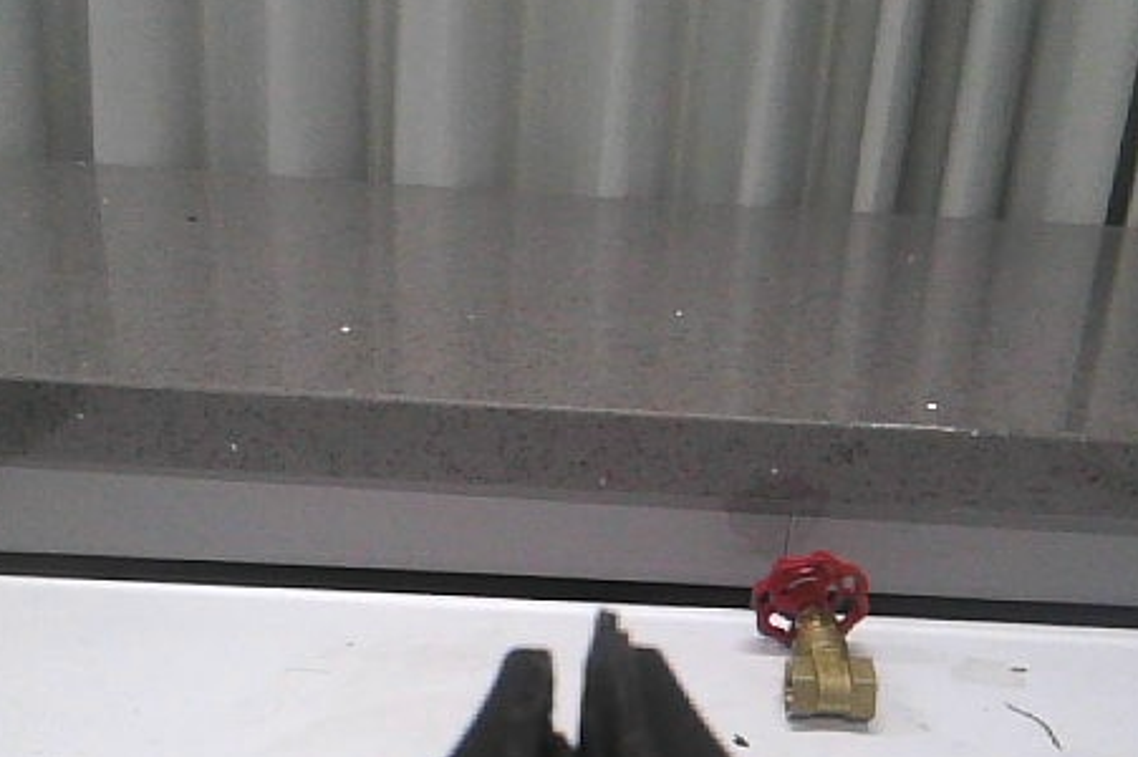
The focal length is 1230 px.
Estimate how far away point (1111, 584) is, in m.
0.590
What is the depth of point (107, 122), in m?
1.109
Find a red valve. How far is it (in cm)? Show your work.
Location: (803, 584)
Opposite edges: (752, 605), (869, 584)
Size in pixels = √((869 - 752)² + (605 - 584)²) = 119 px
True size ≈ 5.1 cm
Depth = focal length · true size / size in pixels = 1230 · 5.1 / 119 = 52.7 cm
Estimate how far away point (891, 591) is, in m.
0.595
